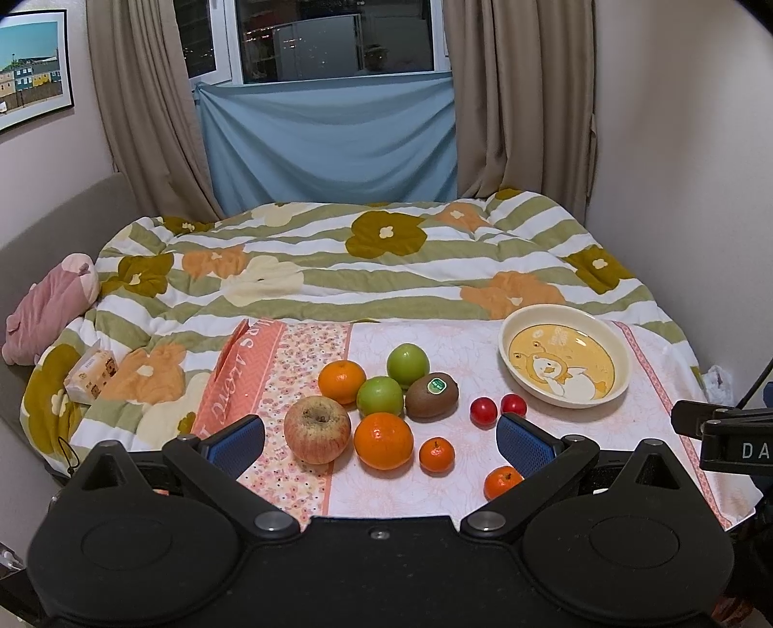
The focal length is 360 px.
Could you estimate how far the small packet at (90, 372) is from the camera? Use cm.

63.3 cm.

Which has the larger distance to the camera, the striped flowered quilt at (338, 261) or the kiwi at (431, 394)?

The striped flowered quilt.

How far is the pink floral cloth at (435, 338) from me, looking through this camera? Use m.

0.518 m.

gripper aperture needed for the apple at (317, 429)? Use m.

0.068 m.

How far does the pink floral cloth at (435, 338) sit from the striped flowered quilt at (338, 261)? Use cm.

61.3 cm.

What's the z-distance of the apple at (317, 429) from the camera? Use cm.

33.8 cm.

